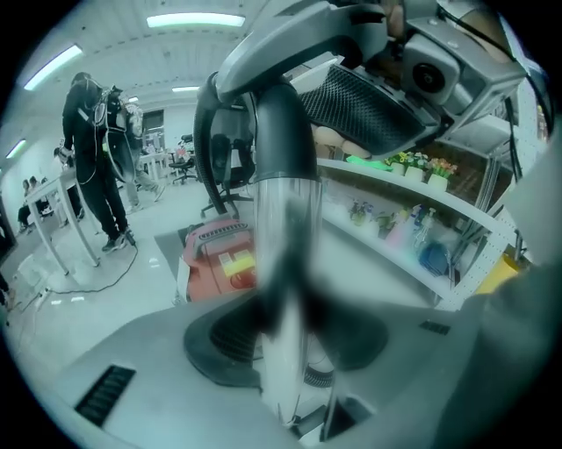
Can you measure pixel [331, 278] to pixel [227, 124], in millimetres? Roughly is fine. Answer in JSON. {"answer_mm": 1336}
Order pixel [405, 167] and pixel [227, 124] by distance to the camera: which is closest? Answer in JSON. {"answer": "pixel [405, 167]"}
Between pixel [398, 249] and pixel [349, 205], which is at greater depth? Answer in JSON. {"answer": "pixel [349, 205]"}
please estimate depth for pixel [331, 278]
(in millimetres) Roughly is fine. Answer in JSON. {"answer_mm": 748}
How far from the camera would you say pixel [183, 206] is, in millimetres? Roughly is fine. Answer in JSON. {"answer_mm": 1481}
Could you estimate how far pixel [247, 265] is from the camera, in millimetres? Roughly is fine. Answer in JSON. {"answer_mm": 239}
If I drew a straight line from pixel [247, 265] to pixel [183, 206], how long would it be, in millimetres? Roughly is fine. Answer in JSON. {"answer_mm": 1797}
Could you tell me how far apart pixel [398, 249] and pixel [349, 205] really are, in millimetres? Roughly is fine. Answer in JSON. {"answer_mm": 493}
